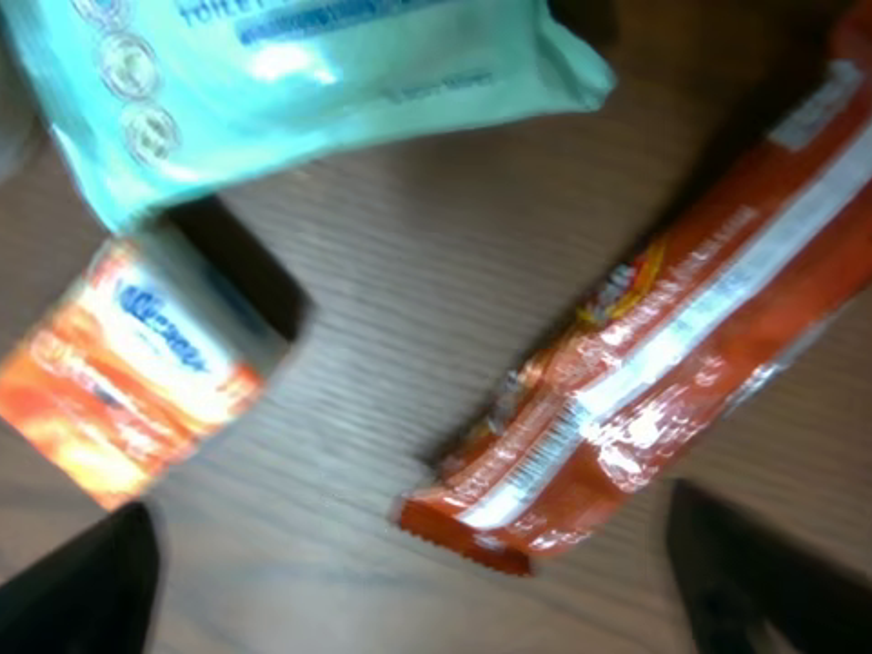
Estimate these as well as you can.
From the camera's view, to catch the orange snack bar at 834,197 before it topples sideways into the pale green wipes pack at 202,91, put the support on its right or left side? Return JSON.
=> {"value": "left"}
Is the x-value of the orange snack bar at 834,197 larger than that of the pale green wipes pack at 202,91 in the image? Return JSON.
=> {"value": "yes"}
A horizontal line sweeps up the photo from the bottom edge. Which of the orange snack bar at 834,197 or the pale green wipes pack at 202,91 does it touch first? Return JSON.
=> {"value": "the orange snack bar"}
